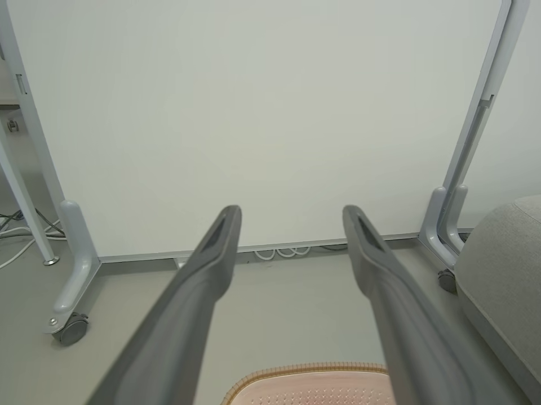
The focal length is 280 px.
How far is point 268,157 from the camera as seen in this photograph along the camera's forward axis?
644 millimetres

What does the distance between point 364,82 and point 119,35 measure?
1.572 feet

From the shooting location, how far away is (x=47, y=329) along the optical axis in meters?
0.58

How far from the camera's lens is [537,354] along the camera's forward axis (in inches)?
15.58

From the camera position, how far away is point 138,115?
57.2 centimetres

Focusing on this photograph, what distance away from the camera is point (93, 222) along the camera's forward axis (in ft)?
2.25

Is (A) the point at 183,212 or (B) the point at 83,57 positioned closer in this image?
(B) the point at 83,57

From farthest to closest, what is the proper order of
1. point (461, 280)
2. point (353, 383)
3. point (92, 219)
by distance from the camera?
point (92, 219), point (461, 280), point (353, 383)

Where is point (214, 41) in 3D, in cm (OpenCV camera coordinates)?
(-10.5, -30.2, 51.6)

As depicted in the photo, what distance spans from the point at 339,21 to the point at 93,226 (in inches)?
28.05

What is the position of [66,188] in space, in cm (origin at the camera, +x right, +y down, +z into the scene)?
(-44.2, -3.2, 63.7)

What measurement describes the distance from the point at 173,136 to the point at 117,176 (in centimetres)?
15.7

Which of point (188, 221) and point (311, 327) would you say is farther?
point (188, 221)

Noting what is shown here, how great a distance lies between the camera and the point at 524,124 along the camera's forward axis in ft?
2.17

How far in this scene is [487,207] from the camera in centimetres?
80.6

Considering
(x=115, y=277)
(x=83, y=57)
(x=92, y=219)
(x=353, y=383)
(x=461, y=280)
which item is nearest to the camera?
(x=353, y=383)

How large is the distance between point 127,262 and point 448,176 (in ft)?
3.12

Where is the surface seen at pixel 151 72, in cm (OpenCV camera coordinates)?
(-22.5, -24.8, 53.4)

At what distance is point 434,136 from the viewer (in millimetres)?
658

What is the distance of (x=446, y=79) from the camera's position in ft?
1.92

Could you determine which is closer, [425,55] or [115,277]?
[425,55]

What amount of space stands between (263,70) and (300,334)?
57.6 cm

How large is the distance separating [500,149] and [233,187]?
0.74 m
